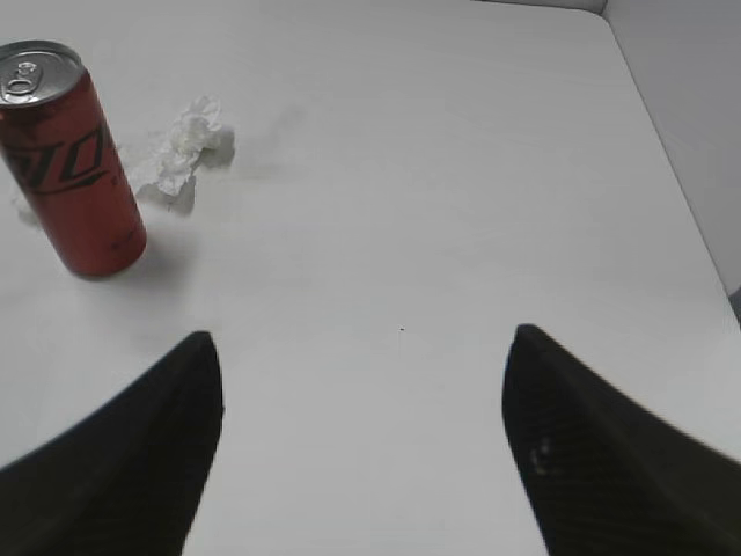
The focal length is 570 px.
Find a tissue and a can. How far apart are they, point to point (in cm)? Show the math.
Tissue: pixel (180, 151), depth ~ 43.0 cm
Can: pixel (71, 161), depth ~ 29.5 cm
Offset in the image plane ~ 3.2 cm
Depth offset = 43.0 - 29.5 = 13.5 cm
Total distance = sqrt(offset in the image plane**2 + depth offset**2) = sqrt(3.2**2 + 13.5**2) = 13.9 cm
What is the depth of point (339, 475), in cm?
30.5
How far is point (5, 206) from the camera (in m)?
0.401
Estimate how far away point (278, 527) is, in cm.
28.6
